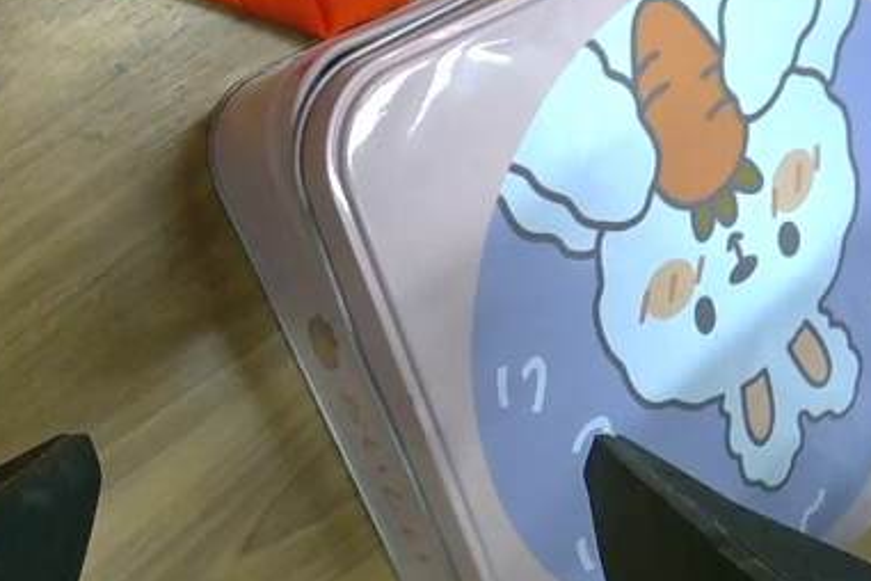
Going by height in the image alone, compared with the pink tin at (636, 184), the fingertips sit lower.
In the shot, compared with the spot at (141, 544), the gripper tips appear higher.
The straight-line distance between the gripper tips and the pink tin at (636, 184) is 94 mm.
